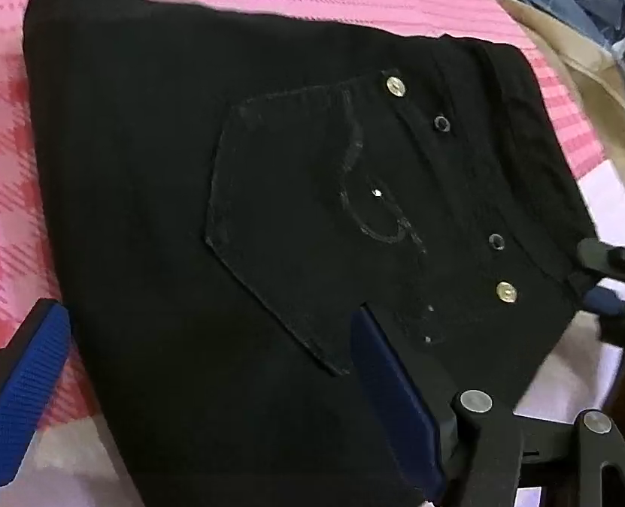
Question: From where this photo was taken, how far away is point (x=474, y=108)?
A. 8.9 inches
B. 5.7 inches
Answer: A

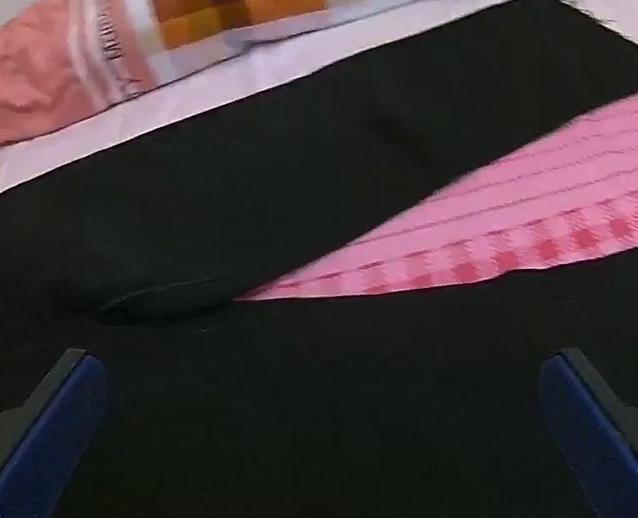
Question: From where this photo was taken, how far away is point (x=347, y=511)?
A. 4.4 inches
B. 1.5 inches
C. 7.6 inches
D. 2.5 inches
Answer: C

